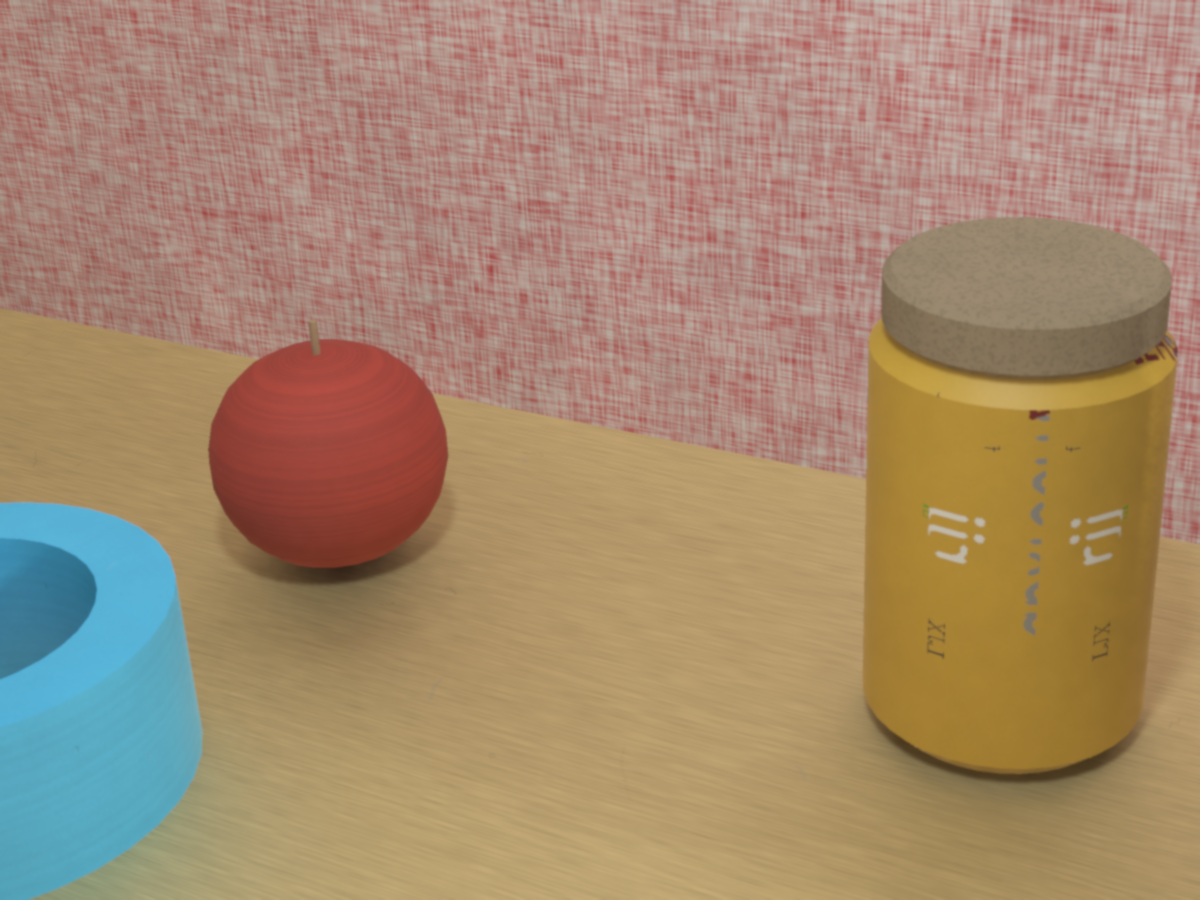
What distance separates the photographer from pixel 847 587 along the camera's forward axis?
1.820 ft

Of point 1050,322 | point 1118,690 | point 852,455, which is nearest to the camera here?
point 1050,322

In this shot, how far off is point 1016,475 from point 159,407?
0.36 meters

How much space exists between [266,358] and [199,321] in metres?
0.41

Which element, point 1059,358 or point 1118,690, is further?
point 1118,690

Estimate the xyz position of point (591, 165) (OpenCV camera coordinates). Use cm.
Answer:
(-0.4, -12.0, 80.5)

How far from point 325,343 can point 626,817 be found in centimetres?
18.1

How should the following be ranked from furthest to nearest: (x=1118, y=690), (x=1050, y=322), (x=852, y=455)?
(x=852, y=455) → (x=1118, y=690) → (x=1050, y=322)

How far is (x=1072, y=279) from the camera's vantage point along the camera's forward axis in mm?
434

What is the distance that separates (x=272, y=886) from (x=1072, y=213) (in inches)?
16.24

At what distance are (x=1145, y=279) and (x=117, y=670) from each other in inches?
9.96

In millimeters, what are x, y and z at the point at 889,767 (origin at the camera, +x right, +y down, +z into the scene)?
(72, 79, 478)

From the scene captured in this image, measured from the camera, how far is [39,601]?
513 millimetres

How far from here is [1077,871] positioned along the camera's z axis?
0.44 meters

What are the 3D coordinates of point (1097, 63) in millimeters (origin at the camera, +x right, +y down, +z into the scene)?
(178, -138, 684)

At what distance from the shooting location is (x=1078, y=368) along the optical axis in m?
0.42

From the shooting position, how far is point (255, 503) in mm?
548

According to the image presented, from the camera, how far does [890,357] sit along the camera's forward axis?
44.4 cm

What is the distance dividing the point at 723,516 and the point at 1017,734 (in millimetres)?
156

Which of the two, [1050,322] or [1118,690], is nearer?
[1050,322]

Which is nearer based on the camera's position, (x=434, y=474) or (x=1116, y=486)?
(x=1116, y=486)

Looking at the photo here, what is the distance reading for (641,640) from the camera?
0.54m

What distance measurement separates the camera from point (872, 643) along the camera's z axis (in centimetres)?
48.1
